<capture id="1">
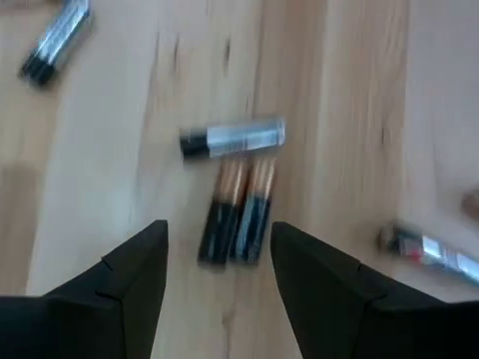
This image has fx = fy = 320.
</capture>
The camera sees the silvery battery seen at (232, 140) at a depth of 0.156 meters.
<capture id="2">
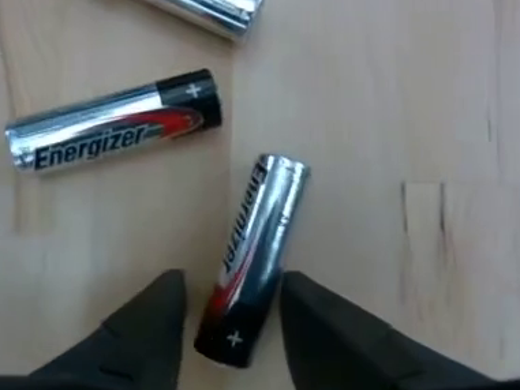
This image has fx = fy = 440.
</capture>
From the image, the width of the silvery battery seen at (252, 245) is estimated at 0.012 meters.
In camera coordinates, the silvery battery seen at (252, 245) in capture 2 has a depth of 0.097 meters.
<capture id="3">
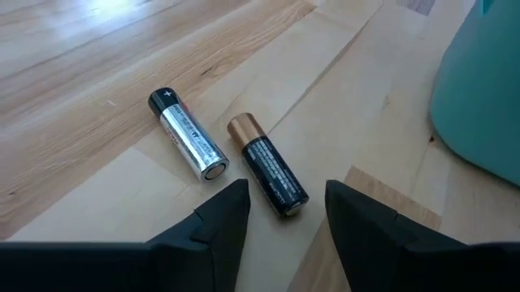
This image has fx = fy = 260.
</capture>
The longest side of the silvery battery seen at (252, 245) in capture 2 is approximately 0.047 meters.
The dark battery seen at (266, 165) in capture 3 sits 0.107 meters from the camera.
